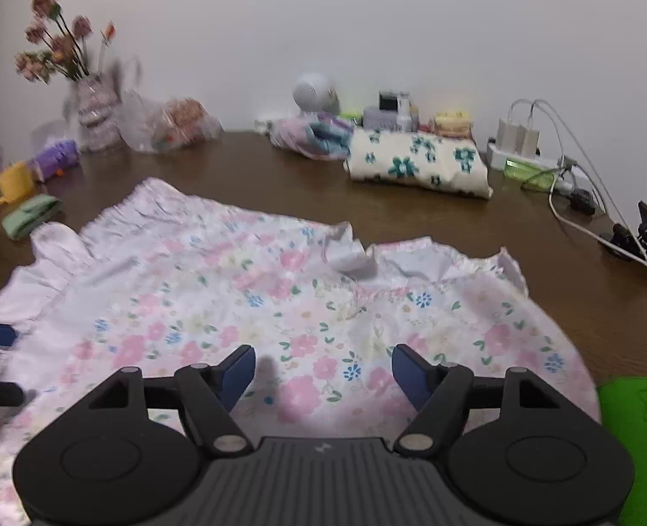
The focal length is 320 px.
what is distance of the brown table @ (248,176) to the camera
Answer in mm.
424
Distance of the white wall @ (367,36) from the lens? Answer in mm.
517
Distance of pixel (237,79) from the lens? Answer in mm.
644
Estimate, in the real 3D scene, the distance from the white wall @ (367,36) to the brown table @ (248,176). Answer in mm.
394
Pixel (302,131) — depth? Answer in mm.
451
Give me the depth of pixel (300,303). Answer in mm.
214
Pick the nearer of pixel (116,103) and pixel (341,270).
pixel (341,270)
